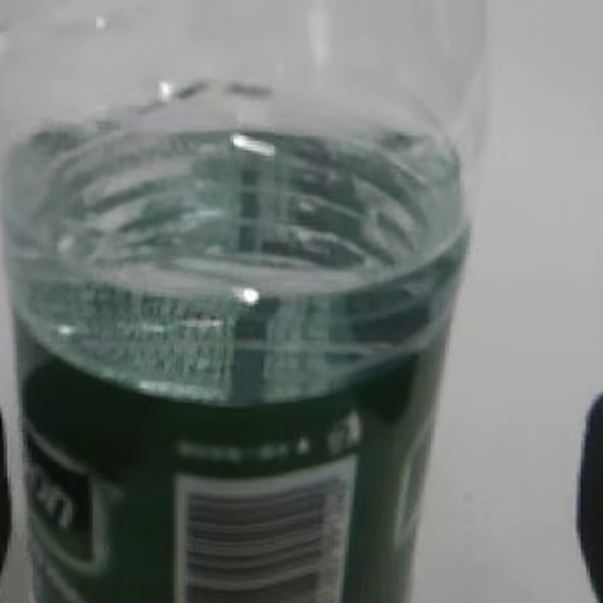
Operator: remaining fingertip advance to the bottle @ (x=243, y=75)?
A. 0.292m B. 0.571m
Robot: A
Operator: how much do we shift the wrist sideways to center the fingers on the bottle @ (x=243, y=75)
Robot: Left by 0.018m
